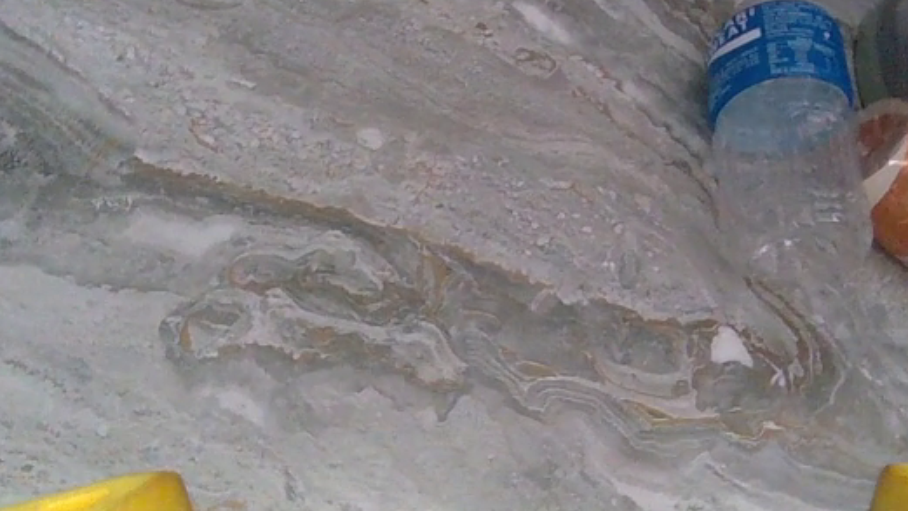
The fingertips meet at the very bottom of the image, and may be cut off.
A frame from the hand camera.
Operator: What's the move from fingertips to the blue label seen at (785, 47), per gripper axis?
[a] left 116 mm, up 22 mm and forward 247 mm
[b] right 116 mm, up 22 mm and forward 247 mm
[c] right 116 mm, down 22 mm and forward 247 mm
[d] left 116 mm, down 22 mm and forward 247 mm
Robot: b
